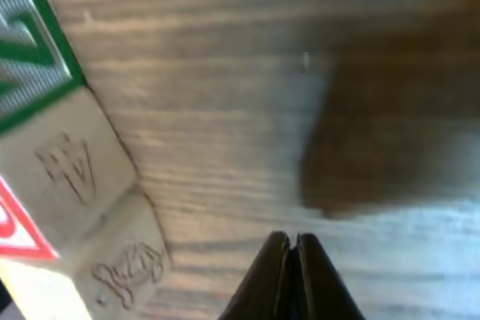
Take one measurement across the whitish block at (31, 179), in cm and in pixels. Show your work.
Physical size ≈ 2.9 cm
Edges: (10, 132), (62, 248)
Size in pixels = √((62 − 10)² + (248 − 132)²) = 127 px
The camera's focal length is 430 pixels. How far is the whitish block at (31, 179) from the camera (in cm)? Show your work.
Distance from the camera = focal length × physical size ÷ size in pixels = 430 × 2.9 ÷ 127 = 9.8 cm
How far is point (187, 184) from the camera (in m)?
0.116
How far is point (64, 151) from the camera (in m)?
0.103
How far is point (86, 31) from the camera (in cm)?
10.3
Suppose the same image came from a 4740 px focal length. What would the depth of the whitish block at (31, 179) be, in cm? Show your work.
Distance from the camera = focal length × physical size ÷ size in pixels = 4740 × 2.9 ÷ 127 = 108.2 cm
